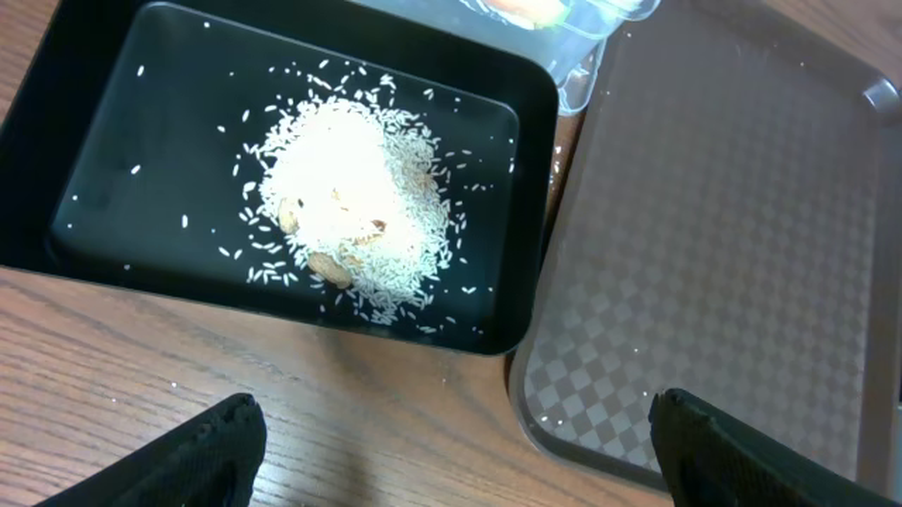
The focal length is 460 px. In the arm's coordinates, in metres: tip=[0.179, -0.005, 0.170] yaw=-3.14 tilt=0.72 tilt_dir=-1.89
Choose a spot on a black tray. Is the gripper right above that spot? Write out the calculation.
Black tray: pixel (102, 119)
Spot straight below the gripper: (369, 377)
Offset right in the picture ≈ -0.156 m
Offset up in the picture ≈ 0.141 m
Picture right, in the arm's axes = (cos(yaw), sin(yaw)) = (cos(-3.14), sin(-3.14)) = (-1.000, -0.002)
Picture up, in the arm's axes = (-sin(yaw), cos(yaw)) = (0.002, -1.000)
Move = offset right × picture right + offset up × picture up = -0.156 × (-1.000, -0.002) + 0.141 × (0.002, -1.000) = (0.156, -0.141) m
Goal = tip + move = (0.179, -0.005) + (0.156, -0.141) = (0.335, -0.146) m
Distance to move = √(0.156² + (-0.141)²) = 0.210 m
Lined up (within 0.02 m)? 0.210 ≥ 0.02, so no
